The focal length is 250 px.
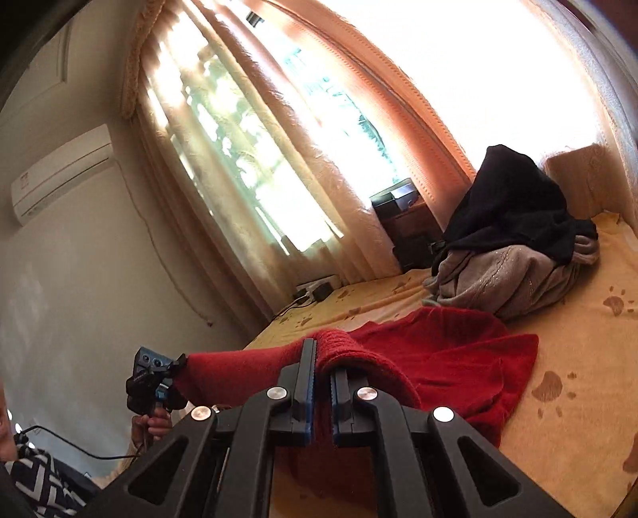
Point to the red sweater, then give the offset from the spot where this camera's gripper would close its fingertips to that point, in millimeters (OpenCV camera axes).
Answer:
[459,351], offset (191, 61, 169)

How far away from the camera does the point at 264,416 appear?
70 mm

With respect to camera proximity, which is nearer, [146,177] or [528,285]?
[528,285]

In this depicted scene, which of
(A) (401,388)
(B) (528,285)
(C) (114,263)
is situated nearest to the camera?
(A) (401,388)

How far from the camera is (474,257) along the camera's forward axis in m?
0.347

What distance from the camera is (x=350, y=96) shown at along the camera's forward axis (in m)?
0.465

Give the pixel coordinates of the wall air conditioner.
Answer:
[60,175]

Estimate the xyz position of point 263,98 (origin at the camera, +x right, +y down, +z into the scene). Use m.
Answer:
(-0.151, -0.482, 0.511)

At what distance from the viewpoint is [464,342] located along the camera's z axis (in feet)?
1.019

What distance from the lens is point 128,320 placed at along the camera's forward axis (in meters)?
1.058

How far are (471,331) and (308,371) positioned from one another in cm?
30.5

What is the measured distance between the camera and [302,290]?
1000 millimetres

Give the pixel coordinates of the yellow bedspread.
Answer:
[578, 351]

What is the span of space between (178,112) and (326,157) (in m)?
0.898

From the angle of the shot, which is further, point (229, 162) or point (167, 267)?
point (167, 267)

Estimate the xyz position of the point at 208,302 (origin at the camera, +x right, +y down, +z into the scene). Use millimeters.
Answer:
(-664, 126, 1352)

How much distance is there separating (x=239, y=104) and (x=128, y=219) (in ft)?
3.300

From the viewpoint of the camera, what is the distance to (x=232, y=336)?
4.614 ft

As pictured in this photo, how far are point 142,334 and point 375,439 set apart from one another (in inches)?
57.63

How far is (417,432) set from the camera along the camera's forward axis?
2.59 inches
